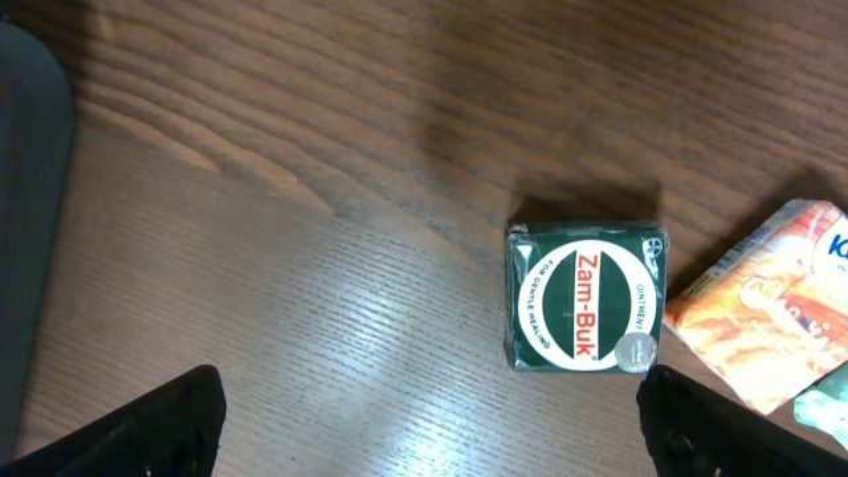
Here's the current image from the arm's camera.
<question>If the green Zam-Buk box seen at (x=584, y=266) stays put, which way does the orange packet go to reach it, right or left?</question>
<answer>Left</answer>
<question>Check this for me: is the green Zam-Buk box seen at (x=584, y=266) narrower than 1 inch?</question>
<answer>Nope</answer>
